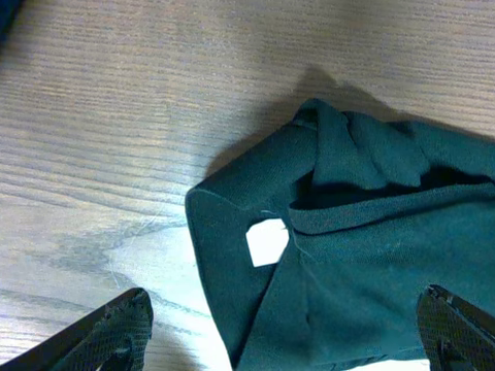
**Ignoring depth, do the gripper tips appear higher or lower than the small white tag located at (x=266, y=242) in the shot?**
lower

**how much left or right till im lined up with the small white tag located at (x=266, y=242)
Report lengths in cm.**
left by 1.3

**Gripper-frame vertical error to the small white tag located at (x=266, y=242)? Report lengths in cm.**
down by 6.5

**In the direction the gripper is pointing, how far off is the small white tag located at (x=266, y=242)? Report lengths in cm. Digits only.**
12.0

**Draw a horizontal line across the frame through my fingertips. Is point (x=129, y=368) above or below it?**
below

